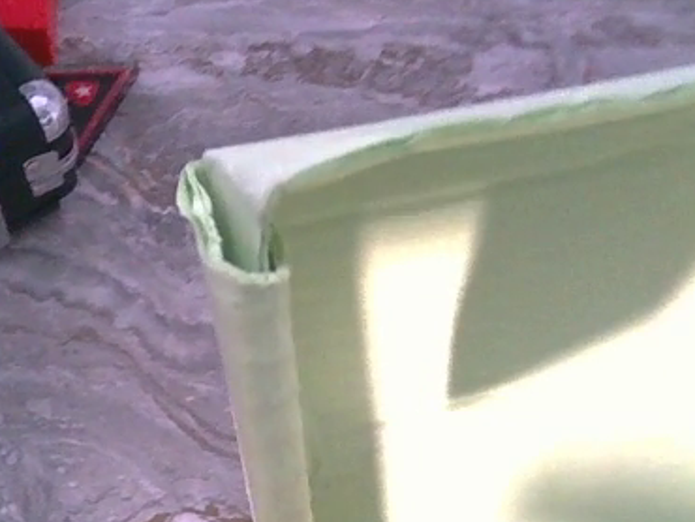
the camera and the spot at (147, 106) less than 20 centimetres apart?
no
Is the spot at (231, 470) less than 16 centimetres out from the lens?
no
Now find how far the spot at (147, 106) is from the spot at (76, 46).
Roughly 5.1 centimetres in a straight line.
In this picture, how far from the camera is the spot at (76, 46)?
That's 36.1 centimetres.
The spot at (421, 83): less than 80 centimetres from camera?
yes
Say the depth of the spot at (117, 430).
It's roughly 26.6 centimetres from the lens.
